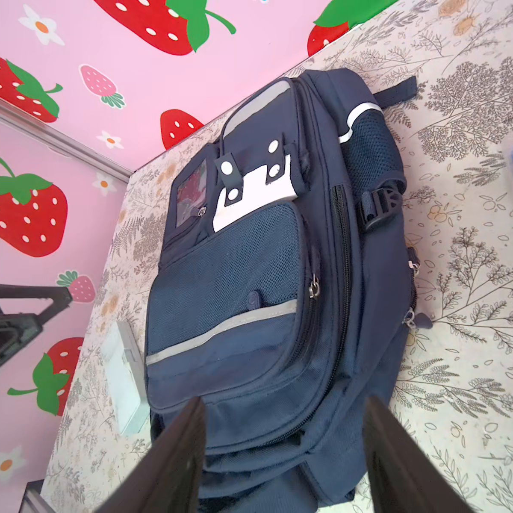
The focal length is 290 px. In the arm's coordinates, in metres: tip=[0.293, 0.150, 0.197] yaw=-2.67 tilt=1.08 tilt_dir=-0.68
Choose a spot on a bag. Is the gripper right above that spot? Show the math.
Bag: at (284, 293)
Where the gripper would land: (424, 408)
Gap right in the picture ≈ -0.064 m
Gap up in the picture ≈ 0.077 m
Picture right, in the arm's axes = (cos(yaw), sin(yaw)) = (cos(-2.67), sin(-2.67)) = (-0.891, -0.454)
Picture up, in the arm's axes = (-sin(yaw), cos(yaw)) = (0.454, -0.891)
Move = gap right × picture right + gap up × picture up = -0.064 × (-0.891, -0.454) + 0.077 × (0.454, -0.891) = (0.092, -0.040) m
Target = tip + move = (0.293, 0.150) + (0.092, -0.040) = (0.385, 0.110) m
Length of the move = √(0.092² + (-0.040)²) = 0.100 m
Lined up (within 0.02 m)? 0.100 ≥ 0.02, so no
